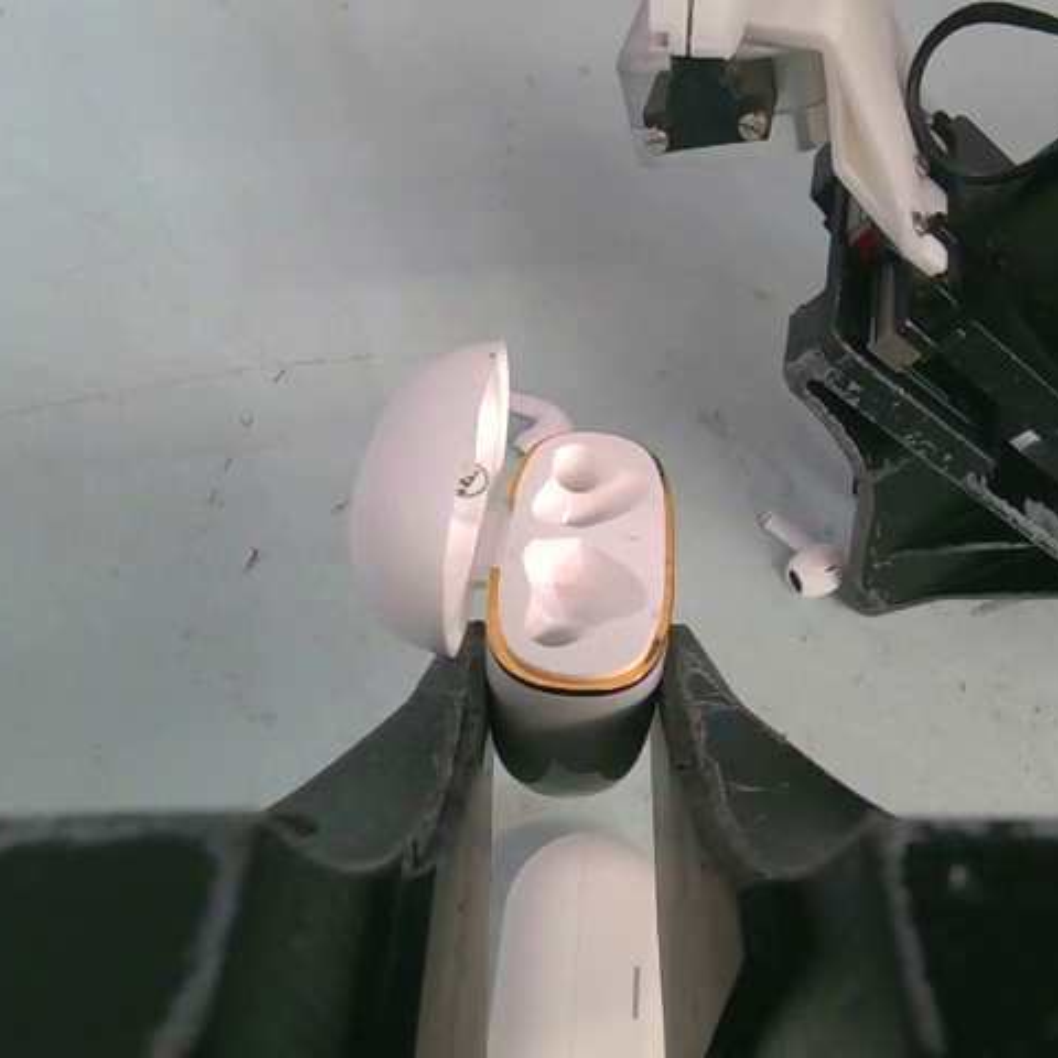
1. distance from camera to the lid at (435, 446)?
111 millimeters
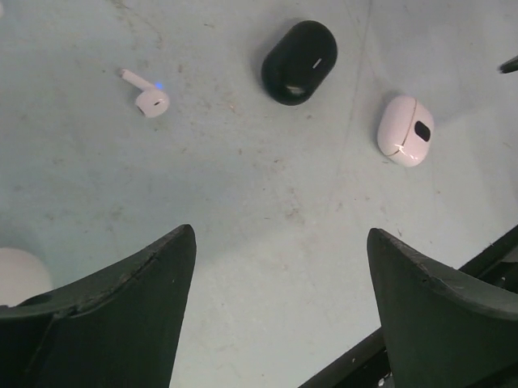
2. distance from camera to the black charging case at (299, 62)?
226 millimeters
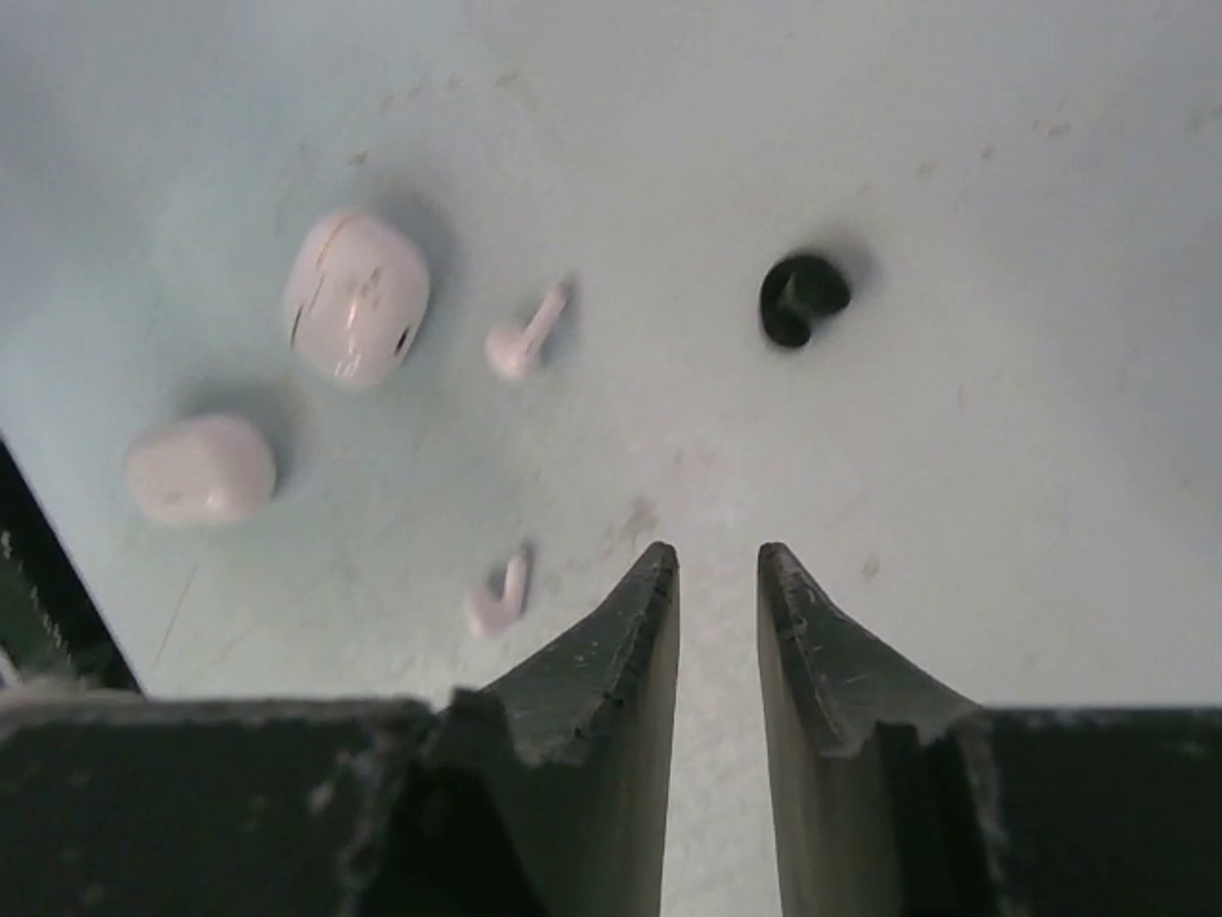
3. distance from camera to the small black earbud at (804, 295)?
211 millimeters
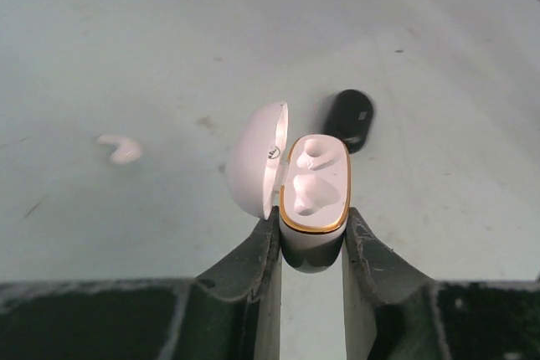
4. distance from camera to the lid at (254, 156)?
108 millimeters
